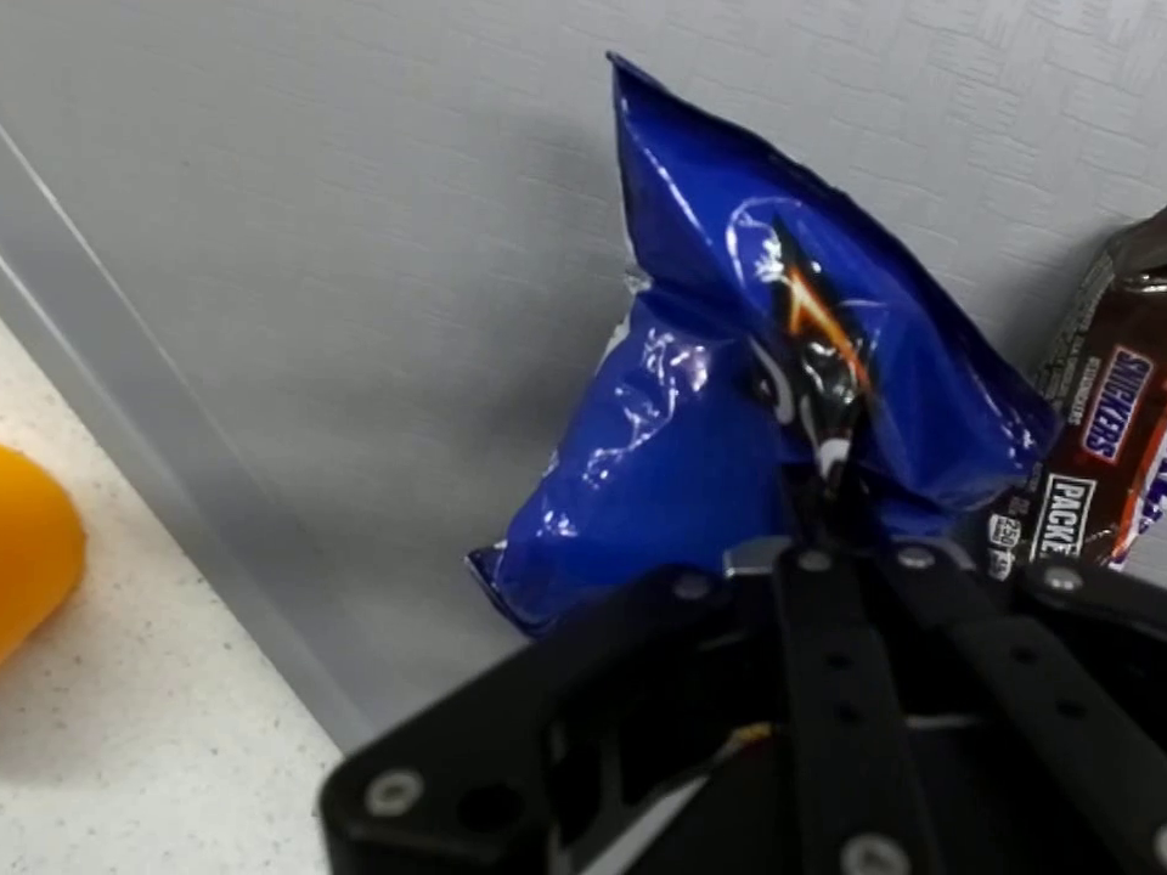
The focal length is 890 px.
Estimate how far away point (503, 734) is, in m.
0.09
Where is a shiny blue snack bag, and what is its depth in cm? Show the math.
Pixel: (799, 354)
Endpoints: (606, 353), (1028, 472)
Apparent size = sqrt((1028 - 606)^2 + (472 - 353)^2) = 438 px
True size: about 7.5 cm
Depth = focal length * true size / apparent size = 890 * 7.5 / 438 = 15.2 cm
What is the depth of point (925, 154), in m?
0.21
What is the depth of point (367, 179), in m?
0.21
